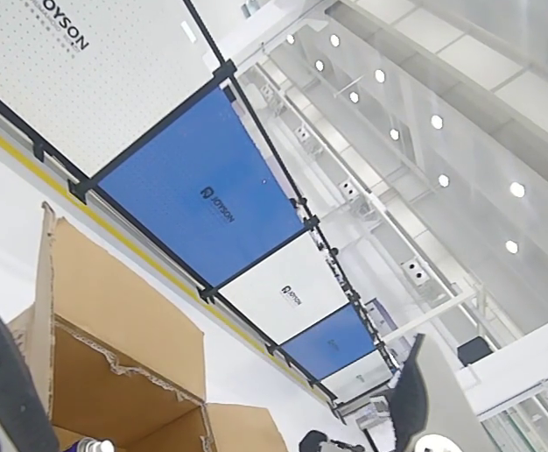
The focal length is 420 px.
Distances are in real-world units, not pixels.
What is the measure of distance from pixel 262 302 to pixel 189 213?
1211 millimetres

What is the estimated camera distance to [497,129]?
18.577ft

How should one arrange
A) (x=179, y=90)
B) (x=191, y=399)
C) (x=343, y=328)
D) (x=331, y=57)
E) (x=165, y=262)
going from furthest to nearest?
(x=331, y=57), (x=343, y=328), (x=165, y=262), (x=179, y=90), (x=191, y=399)

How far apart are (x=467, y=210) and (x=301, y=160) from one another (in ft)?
8.070

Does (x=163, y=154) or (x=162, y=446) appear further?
(x=163, y=154)

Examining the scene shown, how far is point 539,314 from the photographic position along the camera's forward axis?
5.754 m

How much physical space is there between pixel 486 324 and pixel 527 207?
162.6 cm

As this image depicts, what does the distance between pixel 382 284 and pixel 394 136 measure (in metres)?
2.345

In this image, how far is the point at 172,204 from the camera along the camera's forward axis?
9.236 ft

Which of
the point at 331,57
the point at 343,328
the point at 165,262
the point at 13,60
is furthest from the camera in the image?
the point at 331,57

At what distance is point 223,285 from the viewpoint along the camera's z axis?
339.2 centimetres

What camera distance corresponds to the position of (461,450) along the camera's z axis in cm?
8.0

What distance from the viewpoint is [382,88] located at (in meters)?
6.835

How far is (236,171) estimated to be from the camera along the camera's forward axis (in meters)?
2.867

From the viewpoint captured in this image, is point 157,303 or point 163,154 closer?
point 157,303

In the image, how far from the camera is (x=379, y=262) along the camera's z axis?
253.72 inches

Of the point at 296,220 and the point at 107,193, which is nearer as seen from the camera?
the point at 107,193

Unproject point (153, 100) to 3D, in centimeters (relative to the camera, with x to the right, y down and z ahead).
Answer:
(-68.1, -70.6, 246.6)

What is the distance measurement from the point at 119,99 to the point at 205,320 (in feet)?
5.315

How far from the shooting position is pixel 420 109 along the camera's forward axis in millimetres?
6459

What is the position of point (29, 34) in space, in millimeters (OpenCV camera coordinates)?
(-1164, -922, 2024)

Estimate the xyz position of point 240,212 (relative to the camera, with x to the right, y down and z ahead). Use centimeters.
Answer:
(-23.9, -9.4, 306.6)

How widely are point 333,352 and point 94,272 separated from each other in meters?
4.376
